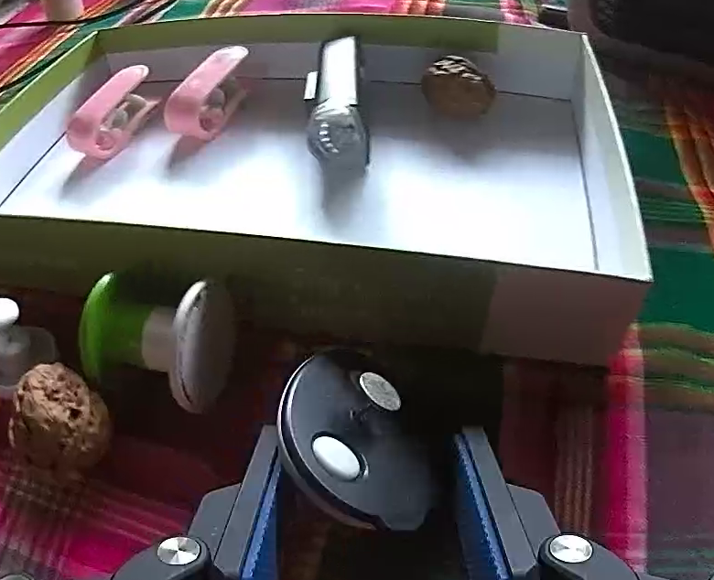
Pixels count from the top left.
Which is farther out, the spot at (486, 110) or the spot at (275, 484)?
spot at (486, 110)
From the camera's point of view, which is nearer: the spot at (203, 505) or the spot at (89, 16)?
spot at (203, 505)
Estimate the distance between the camera and the spot at (704, 208). Use m.
0.186
Is the separation between the spot at (520, 563) and the camera under 0.04 m?
no
How far is the spot at (494, 120) from where the picture was taken? Use m.
0.223
Calculate the distance from the spot at (494, 120) to the spot at (203, 505). Use m.
0.190
